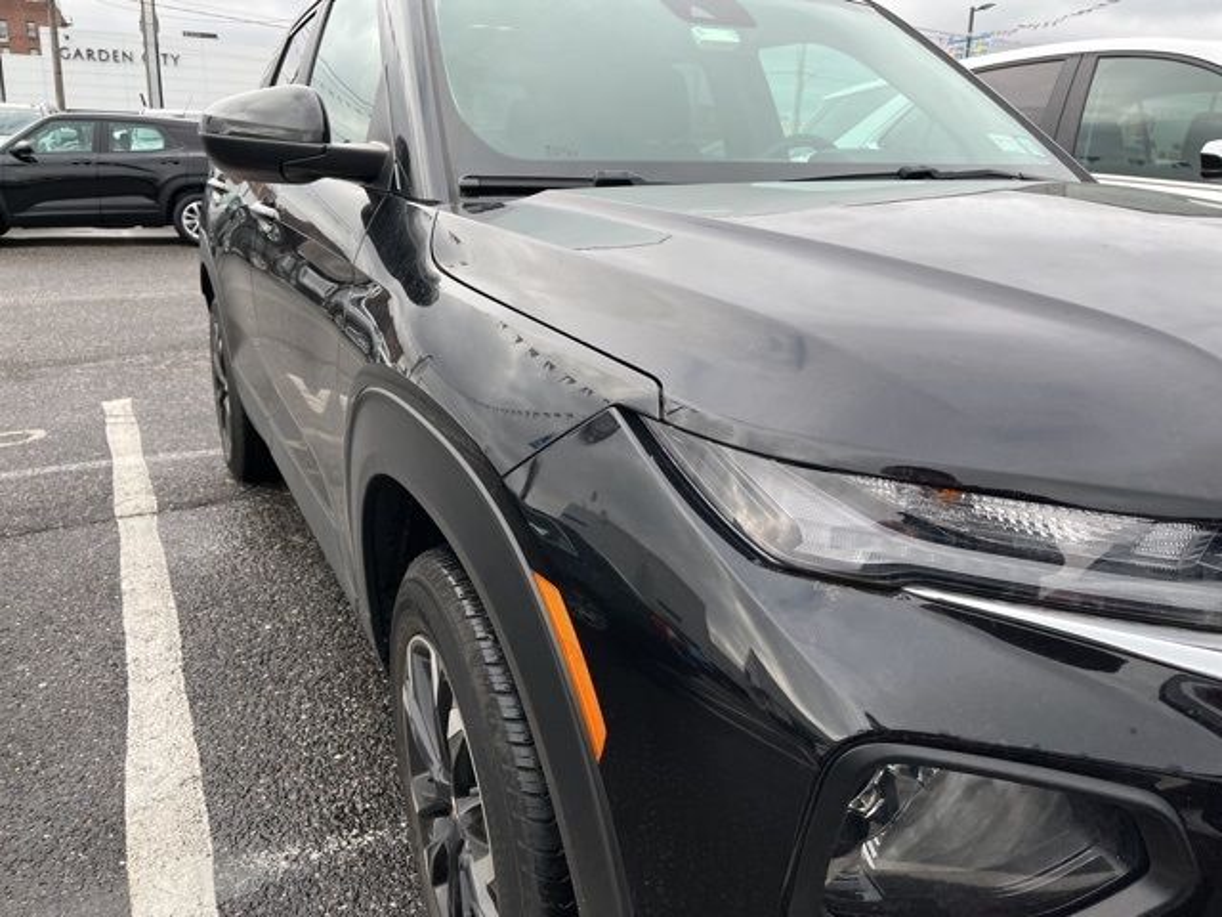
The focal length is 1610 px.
range to the side mirror housing at [283, 140]	8.1ft
point-to-point distance the windshield wiper at [928, 174]–the side mirror housing at [283, 140]	3.4ft
the windshield wiper at [928, 174]/pixel [58, 608] farther from lens	Pixel [58, 608]
point-to-point distance pixel [58, 608]–pixel [995, 696]	7.6ft
shallower of pixel [995, 696] and pixel [405, 6]	Pixel [995, 696]
